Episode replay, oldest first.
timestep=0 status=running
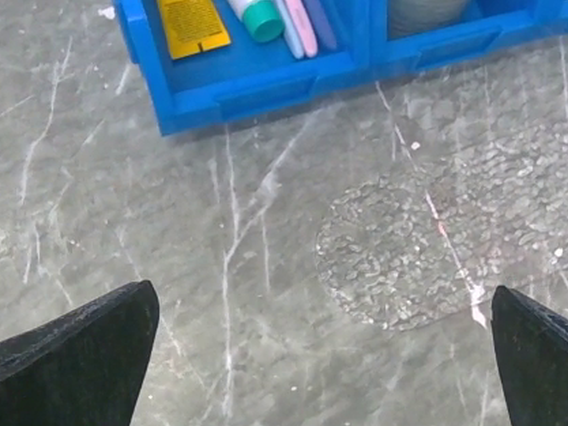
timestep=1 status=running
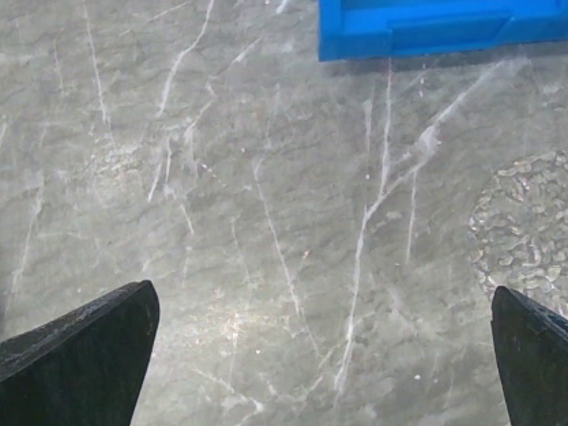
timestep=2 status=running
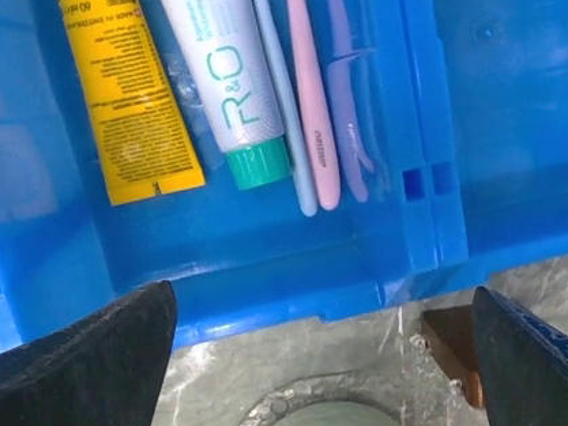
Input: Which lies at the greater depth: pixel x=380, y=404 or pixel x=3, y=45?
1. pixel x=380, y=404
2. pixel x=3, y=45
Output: 1. pixel x=380, y=404
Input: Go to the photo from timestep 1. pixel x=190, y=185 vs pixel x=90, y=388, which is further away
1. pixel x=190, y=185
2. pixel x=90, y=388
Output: 1. pixel x=190, y=185
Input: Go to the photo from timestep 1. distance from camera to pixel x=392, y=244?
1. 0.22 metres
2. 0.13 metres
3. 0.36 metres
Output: 3. 0.36 metres
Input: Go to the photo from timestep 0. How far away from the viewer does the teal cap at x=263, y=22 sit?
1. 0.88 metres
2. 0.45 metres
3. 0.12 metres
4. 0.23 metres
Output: 2. 0.45 metres
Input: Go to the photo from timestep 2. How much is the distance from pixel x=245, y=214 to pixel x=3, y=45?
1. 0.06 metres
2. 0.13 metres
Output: 2. 0.13 metres
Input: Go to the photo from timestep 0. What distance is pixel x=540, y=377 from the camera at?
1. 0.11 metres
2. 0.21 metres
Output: 1. 0.11 metres
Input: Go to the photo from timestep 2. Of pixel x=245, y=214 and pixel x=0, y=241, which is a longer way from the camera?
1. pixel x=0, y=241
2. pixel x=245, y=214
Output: 2. pixel x=245, y=214
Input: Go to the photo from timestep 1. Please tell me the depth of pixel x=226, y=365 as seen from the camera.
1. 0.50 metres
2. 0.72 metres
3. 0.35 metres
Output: 3. 0.35 metres
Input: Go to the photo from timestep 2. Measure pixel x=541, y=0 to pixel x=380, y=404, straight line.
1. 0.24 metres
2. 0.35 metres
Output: 1. 0.24 metres
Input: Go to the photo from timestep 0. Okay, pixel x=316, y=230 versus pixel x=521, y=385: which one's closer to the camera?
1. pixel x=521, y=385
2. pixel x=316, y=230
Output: 1. pixel x=521, y=385
